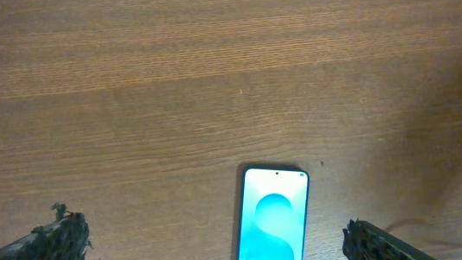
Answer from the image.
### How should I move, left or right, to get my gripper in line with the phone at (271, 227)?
Right

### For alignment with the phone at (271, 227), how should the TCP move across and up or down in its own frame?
Right 5.7 centimetres, then down 16.2 centimetres

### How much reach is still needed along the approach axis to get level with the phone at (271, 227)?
About 16.8 centimetres

